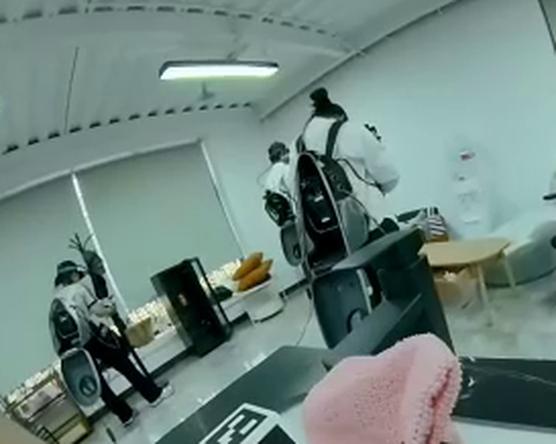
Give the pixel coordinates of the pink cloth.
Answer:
(379, 402)

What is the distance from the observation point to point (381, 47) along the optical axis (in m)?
3.322

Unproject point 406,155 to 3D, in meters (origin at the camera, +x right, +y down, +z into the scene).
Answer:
(1.382, -0.804, 3.347)

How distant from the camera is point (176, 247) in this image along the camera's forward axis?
4324 millimetres

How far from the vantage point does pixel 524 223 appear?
6.493ft

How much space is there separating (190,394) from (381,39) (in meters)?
4.099

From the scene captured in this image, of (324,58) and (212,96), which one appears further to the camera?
(212,96)

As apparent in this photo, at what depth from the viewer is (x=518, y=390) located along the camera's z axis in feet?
0.660

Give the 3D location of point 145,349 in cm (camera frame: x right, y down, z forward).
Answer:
(-162.1, 136.4, 363.2)

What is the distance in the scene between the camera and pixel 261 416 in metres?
0.257

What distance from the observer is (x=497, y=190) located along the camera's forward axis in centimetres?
259.9

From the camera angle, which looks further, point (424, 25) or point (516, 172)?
point (424, 25)

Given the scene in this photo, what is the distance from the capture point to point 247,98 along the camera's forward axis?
4.713 metres

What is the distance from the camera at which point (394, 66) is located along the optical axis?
3253 mm

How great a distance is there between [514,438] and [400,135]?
3.603 m

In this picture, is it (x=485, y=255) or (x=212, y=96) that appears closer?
(x=485, y=255)

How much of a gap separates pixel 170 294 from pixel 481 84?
13.038 ft

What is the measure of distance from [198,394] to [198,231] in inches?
90.26
